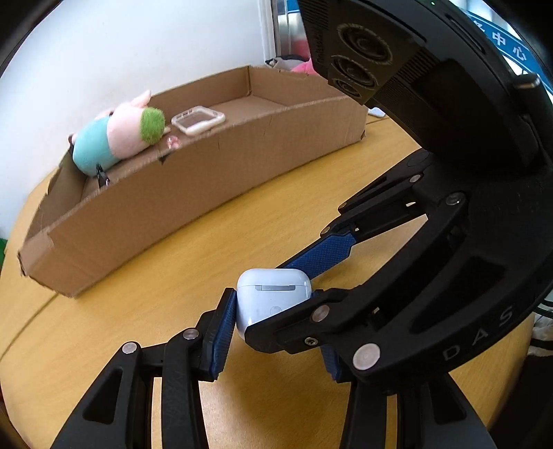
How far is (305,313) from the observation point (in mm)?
75

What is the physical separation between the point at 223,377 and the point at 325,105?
0.244 m

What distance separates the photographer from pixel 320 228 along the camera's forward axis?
0.177 metres

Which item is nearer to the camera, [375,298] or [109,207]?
[375,298]

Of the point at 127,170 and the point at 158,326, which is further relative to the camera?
the point at 127,170

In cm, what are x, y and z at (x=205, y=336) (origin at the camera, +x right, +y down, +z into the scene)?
(-2.7, 4.0, 7.7)

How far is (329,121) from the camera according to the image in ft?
0.649

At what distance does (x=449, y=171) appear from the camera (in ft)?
0.213

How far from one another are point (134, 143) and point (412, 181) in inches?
14.10

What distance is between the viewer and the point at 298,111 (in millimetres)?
162

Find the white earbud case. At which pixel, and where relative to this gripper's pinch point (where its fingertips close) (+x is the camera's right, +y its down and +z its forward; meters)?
[273, 296], offset (0.001, -0.005, -0.025)

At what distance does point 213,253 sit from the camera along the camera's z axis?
0.555 feet

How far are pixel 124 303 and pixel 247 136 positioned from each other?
0.175 metres

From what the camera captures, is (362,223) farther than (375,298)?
Yes

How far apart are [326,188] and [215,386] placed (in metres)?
0.198

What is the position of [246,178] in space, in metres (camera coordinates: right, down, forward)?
(-0.024, -0.056, 0.191)

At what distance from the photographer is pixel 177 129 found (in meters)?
0.340

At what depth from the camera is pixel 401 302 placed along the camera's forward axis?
52 millimetres
